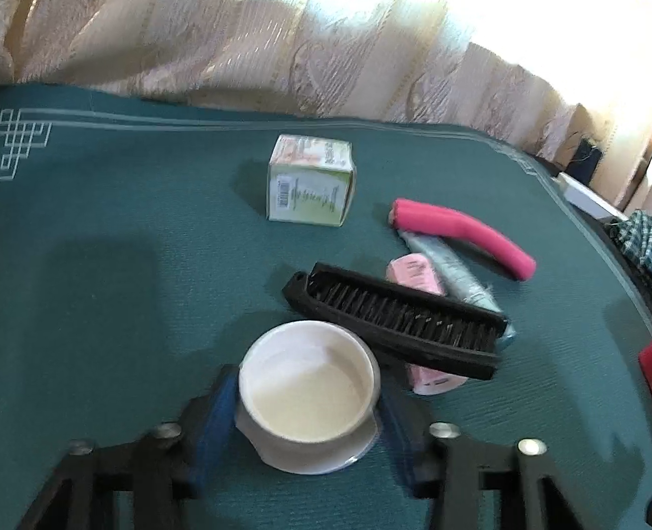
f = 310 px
1. Between the spot at (397, 511) and the spot at (63, 318), what's the distance?
(1) 38 cm
(2) 72 cm
(3) 20 cm
3
2. Estimate depth: the spot at (63, 318).
(1) 13 cm
(2) 3 cm
(3) 8 cm
(4) 5 cm
1
3. Camera-to-spot at (80, 225) range?
(1) 8 cm
(2) 18 cm
2
4. does the spot at (110, 150) sit further than 10 cm away from the lens
(1) No
(2) Yes
2
5. Please report the distance between the lens and the spot at (350, 315).
(1) 13 cm
(2) 19 cm
1
